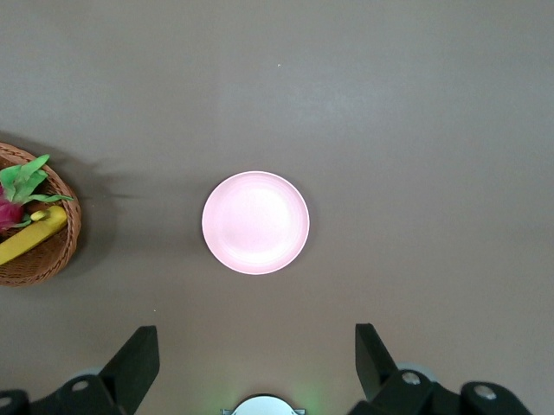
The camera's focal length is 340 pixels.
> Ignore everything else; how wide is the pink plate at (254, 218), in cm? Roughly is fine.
19 centimetres
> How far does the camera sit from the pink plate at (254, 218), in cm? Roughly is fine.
63 centimetres
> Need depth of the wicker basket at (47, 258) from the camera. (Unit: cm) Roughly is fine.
60 centimetres
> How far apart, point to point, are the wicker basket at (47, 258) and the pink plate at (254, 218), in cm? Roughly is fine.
38 centimetres
